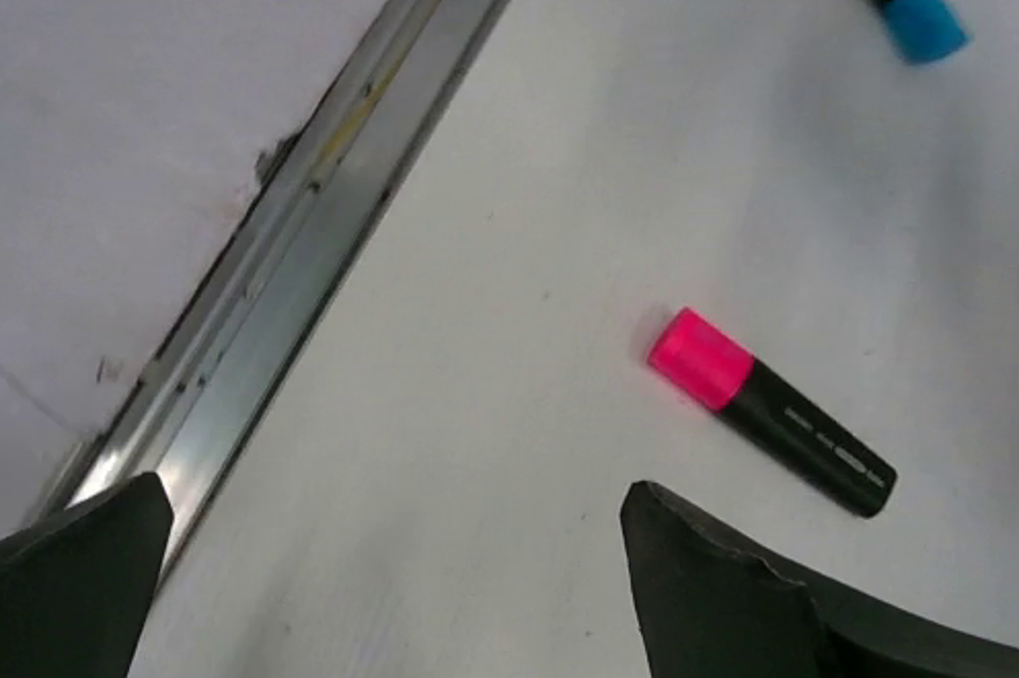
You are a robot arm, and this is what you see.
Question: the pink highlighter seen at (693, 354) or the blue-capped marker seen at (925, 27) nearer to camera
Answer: the pink highlighter

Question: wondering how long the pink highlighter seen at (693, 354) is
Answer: roughly 105 mm

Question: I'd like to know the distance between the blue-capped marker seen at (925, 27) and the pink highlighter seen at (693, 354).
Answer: roughly 217 mm

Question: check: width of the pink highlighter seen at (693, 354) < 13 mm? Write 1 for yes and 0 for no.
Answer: 0

